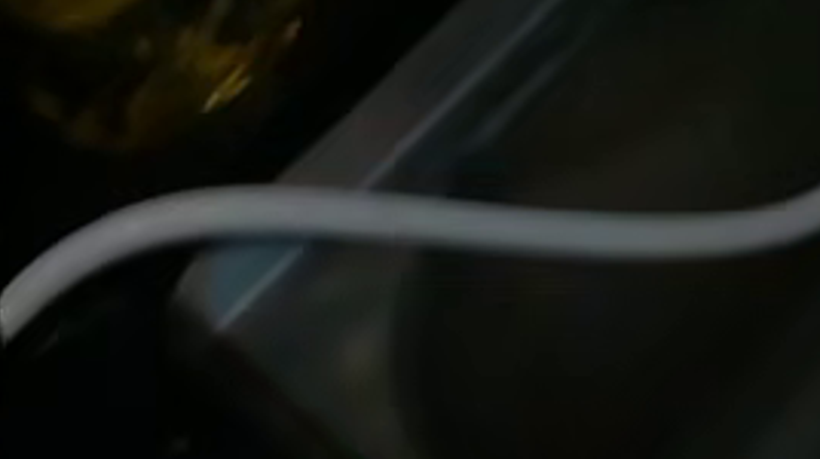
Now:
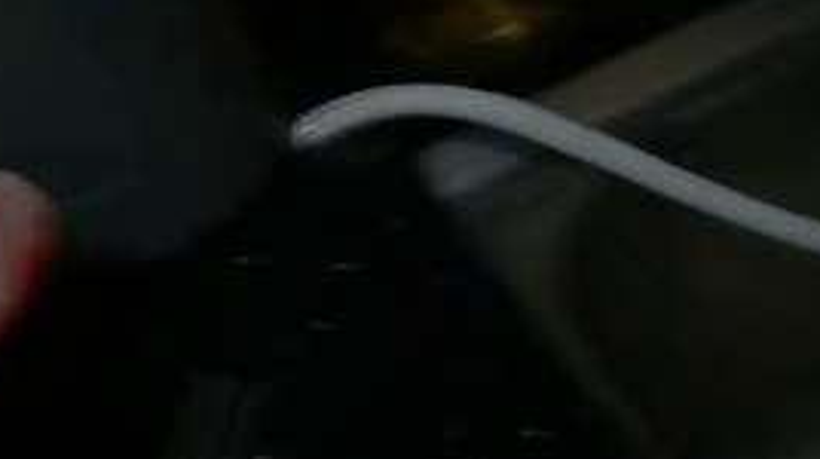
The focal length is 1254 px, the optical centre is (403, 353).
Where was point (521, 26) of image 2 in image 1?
[248, 74]
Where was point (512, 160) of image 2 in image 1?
[297, 254]
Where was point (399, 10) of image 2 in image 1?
[81, 94]
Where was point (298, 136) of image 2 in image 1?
[4, 324]
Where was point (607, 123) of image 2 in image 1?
[394, 178]
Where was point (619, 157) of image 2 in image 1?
[435, 220]
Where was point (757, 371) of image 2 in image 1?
[660, 391]
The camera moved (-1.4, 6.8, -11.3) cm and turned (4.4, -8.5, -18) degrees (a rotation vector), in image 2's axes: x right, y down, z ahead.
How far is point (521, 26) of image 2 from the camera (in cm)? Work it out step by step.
Same point in image 1: (248, 74)
Lens distortion: small
Corrected for the turn = (248, 74) rotated by (-4.4, 8.5, 18) degrees = (510, 168)
Parallax in y = 168 − 26 = 142 px
Pixels from centre = 168 − 353 = -185 px
Depth = (focal length × move down − pixels from centre × move ahead) ÷ parallax = (1254 × 6.8 − (-185) × (-11.3)) ÷ 142 = (8527.2 − 2090.5) ÷ 142 = 6436.7 ÷ 142 = 45.3 cm
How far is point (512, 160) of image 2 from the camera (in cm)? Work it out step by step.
Same point in image 1: (297, 254)
Lens distortion: small
Corrected for the turn = (297, 254) rotated by (-4.4, 8.5, 18) degrees = (501, 350)
Parallax in y = 350 − 160 = 190 px
Pixels from centre = 350 − 353 = -3 px
Depth = (focal length × move down − pixels from centre × move ahead) ÷ parallax = (1254 × 6.8 − (-3) × (-11.3)) ÷ 190 = (8527.2 − 33.9) ÷ 190 = 8493.3 ÷ 190 = 44.7 cm
